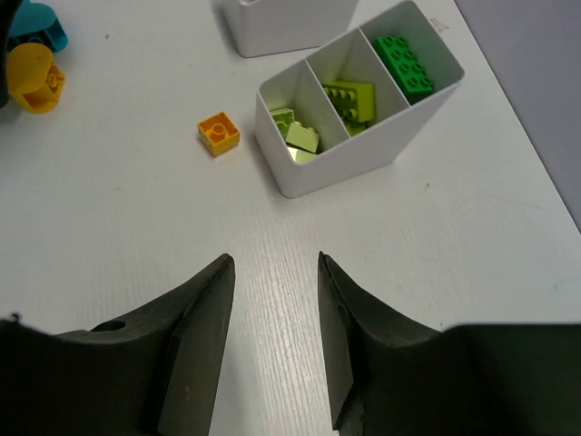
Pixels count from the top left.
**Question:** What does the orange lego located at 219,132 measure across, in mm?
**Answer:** About 36 mm, judging by the image.

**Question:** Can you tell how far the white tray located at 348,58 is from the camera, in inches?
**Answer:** The depth is 13.6 in.

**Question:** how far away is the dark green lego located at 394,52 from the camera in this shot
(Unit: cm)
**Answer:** Estimated at 31.6 cm.

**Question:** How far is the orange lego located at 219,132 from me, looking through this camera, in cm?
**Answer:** I'd estimate 37.4 cm.

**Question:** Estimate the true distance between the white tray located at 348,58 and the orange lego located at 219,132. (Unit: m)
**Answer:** roughly 0.149 m

